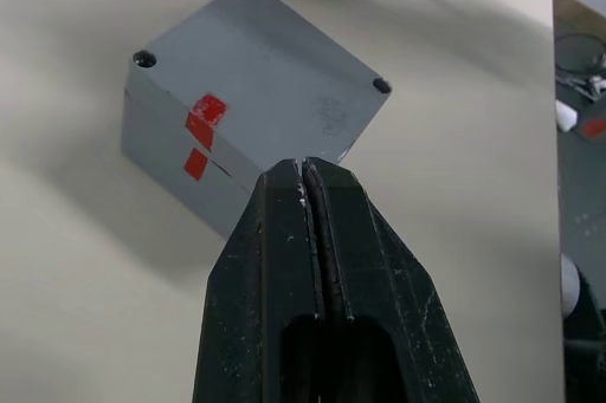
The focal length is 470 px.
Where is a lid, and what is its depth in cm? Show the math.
Pixel: (269, 73)
Edge pixels: (175, 27), (343, 154)
Size in pixels = sqrt((343 - 175)**2 + (154 - 27)**2) = 211 px
Physical size ~ 7.5 cm
Distance from the camera = focal length * physical size / size in pixels = 470 * 7.5 / 211 = 16.7 cm
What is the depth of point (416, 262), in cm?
6.7
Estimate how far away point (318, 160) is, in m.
0.088
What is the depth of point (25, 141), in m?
0.175
